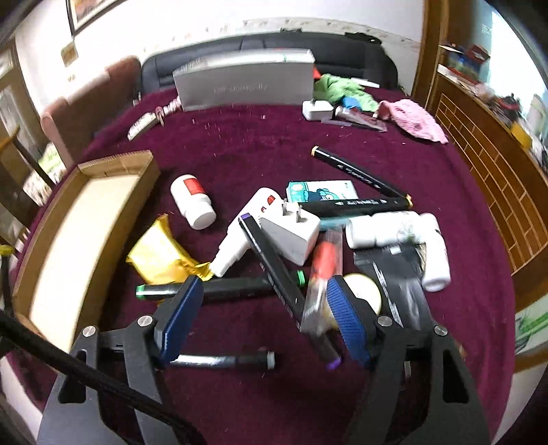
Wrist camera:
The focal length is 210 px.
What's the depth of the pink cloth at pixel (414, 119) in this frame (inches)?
11.2 inches
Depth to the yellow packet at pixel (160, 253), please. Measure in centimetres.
17.2 centimetres
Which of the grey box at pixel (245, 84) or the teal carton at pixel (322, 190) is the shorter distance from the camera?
the teal carton
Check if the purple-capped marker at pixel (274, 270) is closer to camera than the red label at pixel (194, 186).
yes
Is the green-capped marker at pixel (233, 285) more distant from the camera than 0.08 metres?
yes
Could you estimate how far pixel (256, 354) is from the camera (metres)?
0.139 metres
